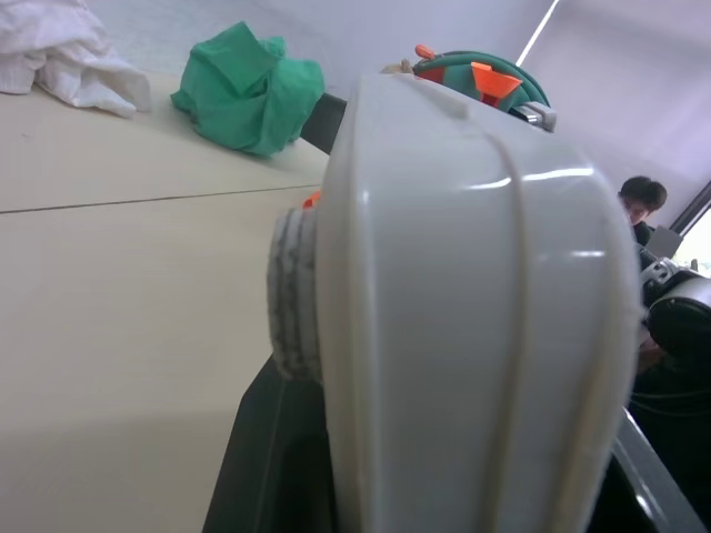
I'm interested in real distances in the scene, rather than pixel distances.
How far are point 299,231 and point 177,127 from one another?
18.58 inches

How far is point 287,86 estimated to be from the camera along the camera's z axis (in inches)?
21.15

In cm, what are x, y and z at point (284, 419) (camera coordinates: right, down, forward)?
(-1.0, 2.1, 6.2)

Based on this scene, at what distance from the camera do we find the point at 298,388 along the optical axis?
2.52 inches

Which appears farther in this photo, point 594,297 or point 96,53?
point 96,53

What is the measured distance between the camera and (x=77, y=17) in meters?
0.433

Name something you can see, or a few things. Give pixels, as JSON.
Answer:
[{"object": "white box", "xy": [478, 288]}, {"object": "person", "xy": [639, 201]}]

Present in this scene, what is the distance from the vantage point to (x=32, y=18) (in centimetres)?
39.7

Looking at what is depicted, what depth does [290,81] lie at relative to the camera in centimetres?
54.0

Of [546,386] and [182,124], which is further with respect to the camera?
[182,124]

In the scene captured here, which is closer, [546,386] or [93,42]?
[546,386]

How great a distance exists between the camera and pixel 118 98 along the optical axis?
433mm

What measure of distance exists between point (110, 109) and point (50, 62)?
0.253ft

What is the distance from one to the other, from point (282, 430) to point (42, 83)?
481mm

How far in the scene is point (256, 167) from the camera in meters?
0.485

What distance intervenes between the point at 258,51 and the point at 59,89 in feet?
0.708

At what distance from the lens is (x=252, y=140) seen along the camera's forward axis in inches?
20.74

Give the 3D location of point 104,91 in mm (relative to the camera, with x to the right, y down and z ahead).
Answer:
(-249, -178, 431)
